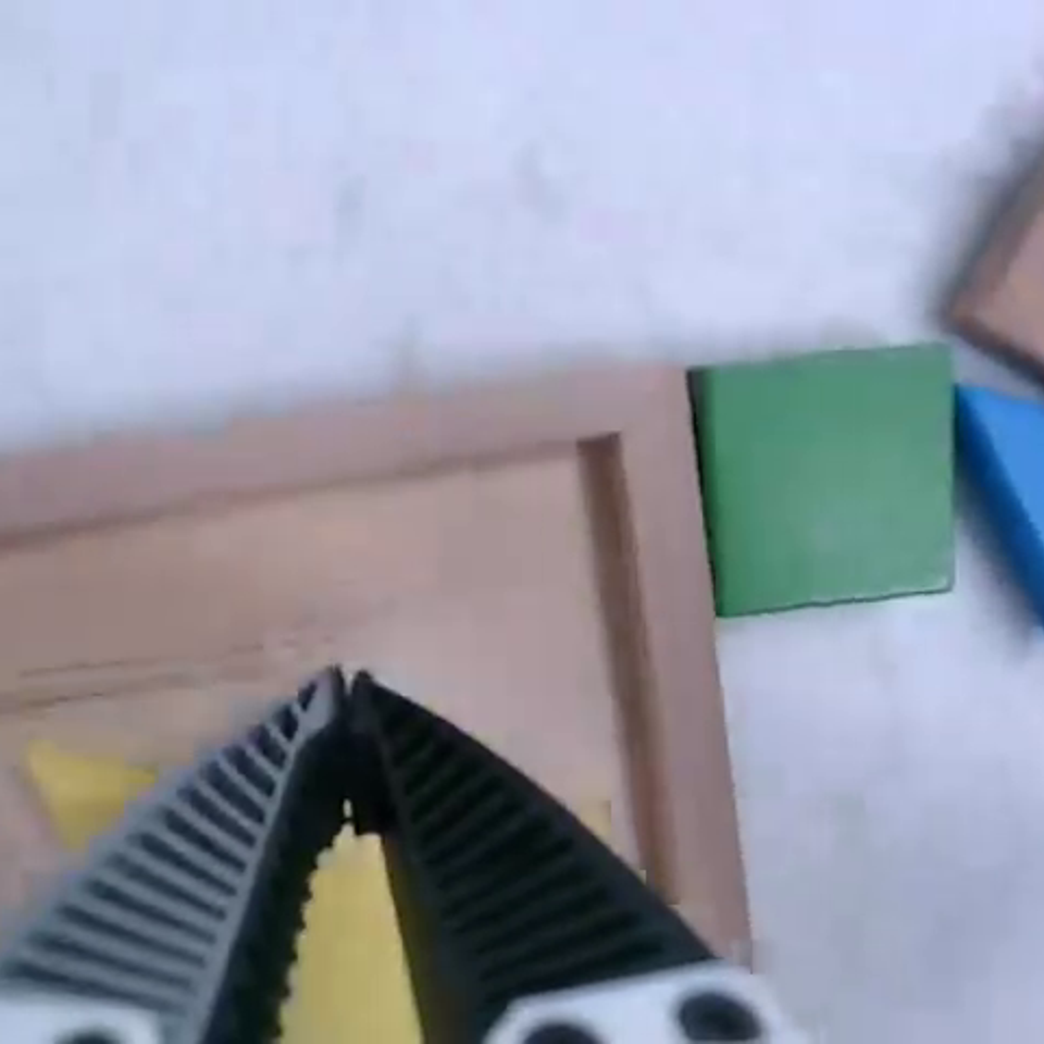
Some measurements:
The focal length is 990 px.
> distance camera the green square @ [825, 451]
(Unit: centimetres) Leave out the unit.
13.2
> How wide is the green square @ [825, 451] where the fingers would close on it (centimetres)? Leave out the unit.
3.3
